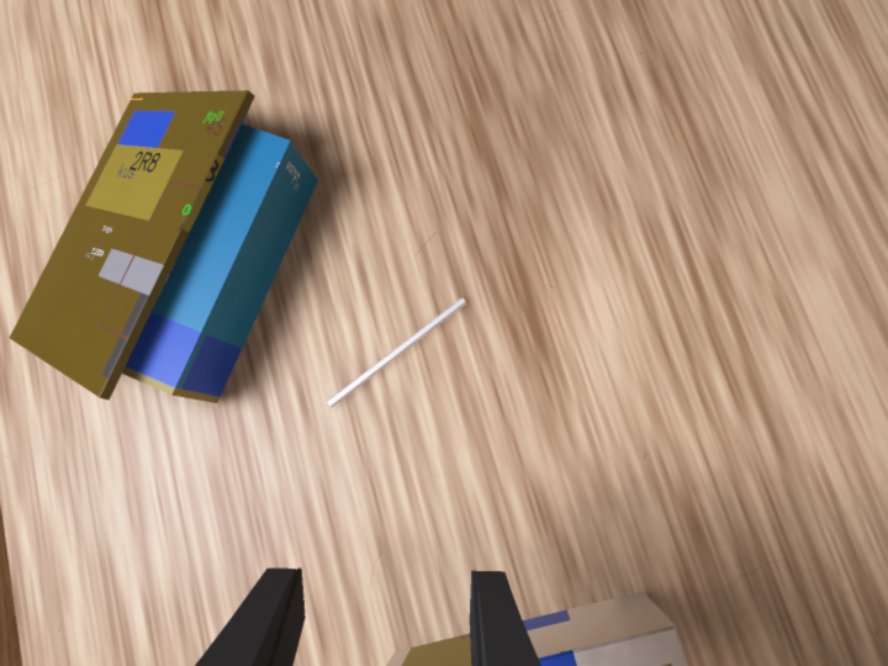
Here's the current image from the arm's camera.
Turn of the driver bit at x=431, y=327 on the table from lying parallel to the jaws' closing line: 38°
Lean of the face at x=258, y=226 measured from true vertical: 1°
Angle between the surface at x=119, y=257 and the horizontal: 29°
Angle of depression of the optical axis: 78°
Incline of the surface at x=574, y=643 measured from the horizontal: 90°
